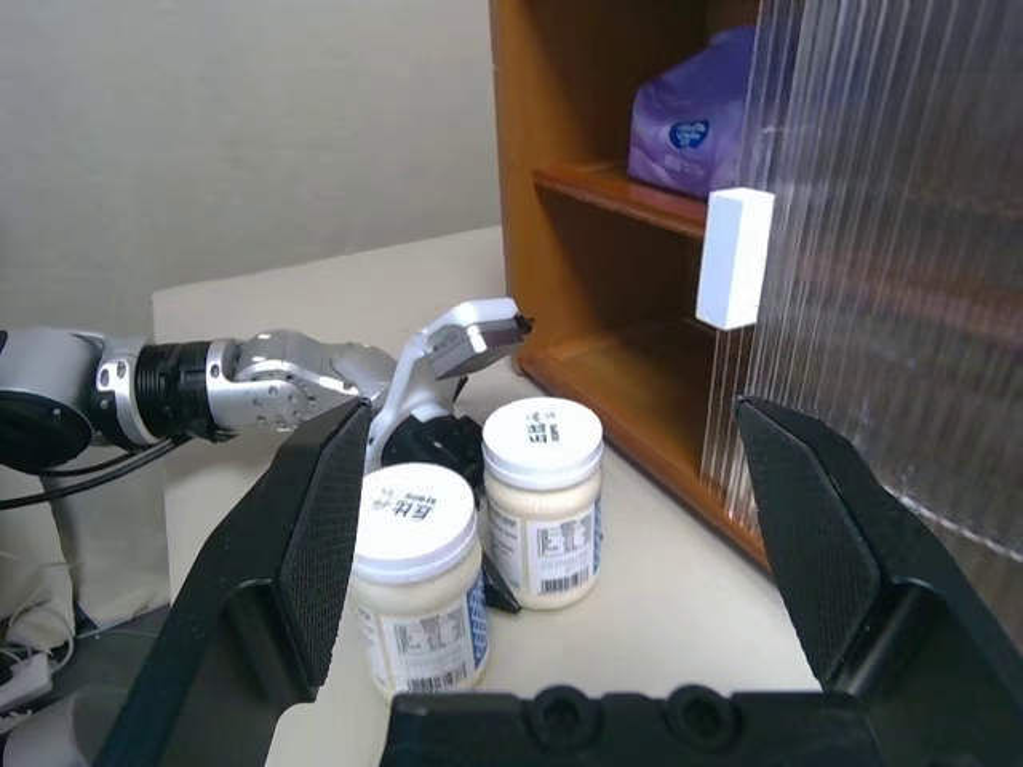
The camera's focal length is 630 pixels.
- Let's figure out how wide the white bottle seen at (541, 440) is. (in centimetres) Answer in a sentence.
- The width across the white bottle seen at (541, 440) works out to 5.2 centimetres.
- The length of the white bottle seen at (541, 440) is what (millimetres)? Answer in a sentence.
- The physical length of the white bottle seen at (541, 440) comes to roughly 102 millimetres.
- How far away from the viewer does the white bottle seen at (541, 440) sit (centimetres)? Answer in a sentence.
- Along the camera's viewing axis, the white bottle seen at (541, 440) is 28.3 centimetres out.
